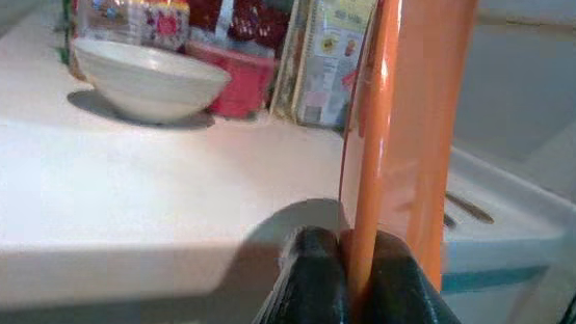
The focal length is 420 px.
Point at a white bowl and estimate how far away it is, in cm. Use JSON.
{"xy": [136, 92], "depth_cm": 38.1}
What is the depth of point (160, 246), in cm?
22.8
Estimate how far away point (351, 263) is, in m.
0.07
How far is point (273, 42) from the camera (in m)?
0.60
